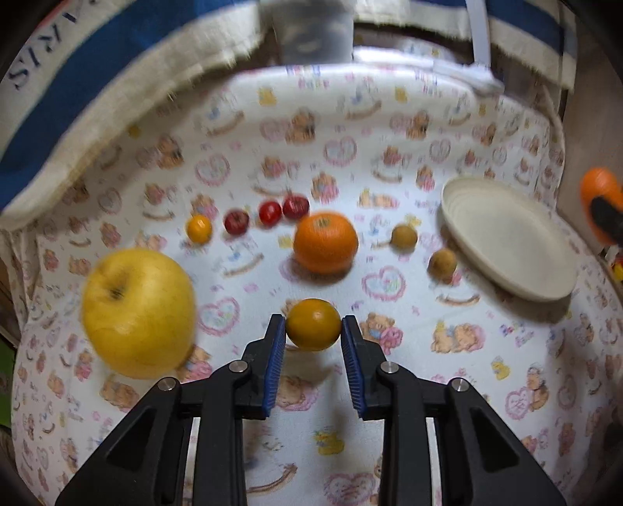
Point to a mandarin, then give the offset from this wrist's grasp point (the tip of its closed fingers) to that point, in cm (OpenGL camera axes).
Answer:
[325, 241], offset (1.1, 4.8, -3.9)

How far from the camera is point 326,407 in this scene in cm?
12.5

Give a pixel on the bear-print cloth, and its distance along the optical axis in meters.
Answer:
(480, 366), 0.127 meters

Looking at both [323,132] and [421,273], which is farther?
[323,132]

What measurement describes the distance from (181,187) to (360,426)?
0.26 meters

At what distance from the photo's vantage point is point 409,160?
24.9cm

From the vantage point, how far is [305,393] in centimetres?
13.1

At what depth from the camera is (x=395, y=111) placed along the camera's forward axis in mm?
203

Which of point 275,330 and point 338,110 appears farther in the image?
point 338,110

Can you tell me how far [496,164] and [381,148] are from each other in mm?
213

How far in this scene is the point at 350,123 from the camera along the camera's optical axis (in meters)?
0.21

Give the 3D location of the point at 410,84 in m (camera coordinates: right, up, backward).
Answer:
(0.103, 0.180, -0.181)

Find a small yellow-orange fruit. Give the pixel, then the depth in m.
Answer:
[313, 329], 0.112 m

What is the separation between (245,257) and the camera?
0.21m

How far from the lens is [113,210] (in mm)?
203

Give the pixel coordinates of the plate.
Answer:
[506,237]

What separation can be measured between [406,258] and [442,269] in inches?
1.43

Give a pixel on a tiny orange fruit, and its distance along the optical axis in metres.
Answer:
[198, 228], 0.212 metres

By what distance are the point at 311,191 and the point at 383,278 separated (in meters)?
0.12

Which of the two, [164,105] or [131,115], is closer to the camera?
[131,115]

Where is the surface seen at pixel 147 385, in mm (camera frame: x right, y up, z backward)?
(-120, -93, -129)

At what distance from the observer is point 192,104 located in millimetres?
161
